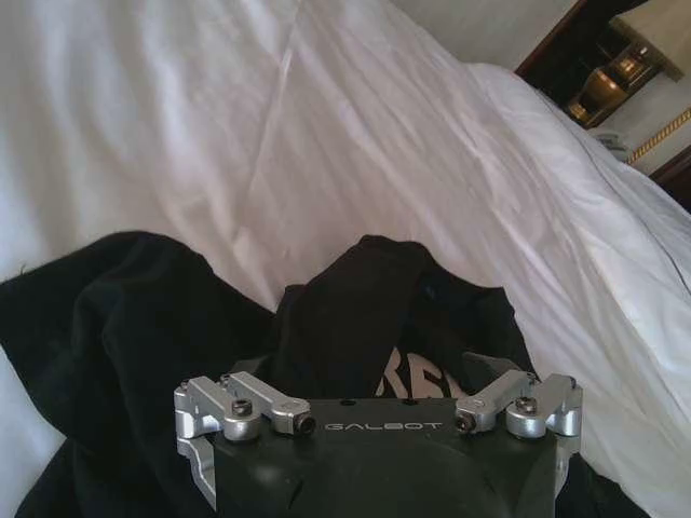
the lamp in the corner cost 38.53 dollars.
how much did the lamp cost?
38.53 dollars
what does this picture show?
a robot gripper is over a rumpled dark garment on a white bed, with a lamp off in the corner.
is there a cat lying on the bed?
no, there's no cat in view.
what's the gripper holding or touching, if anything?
looks like the black shirt
Identify the one closer to the camera: the point at <561, 95> or the black shirt near <130, 324>.
the black shirt near <130, 324>
Give me the range from the camera to the point at <579, 44>. (in millimeters)
approx. 2978 millimetres
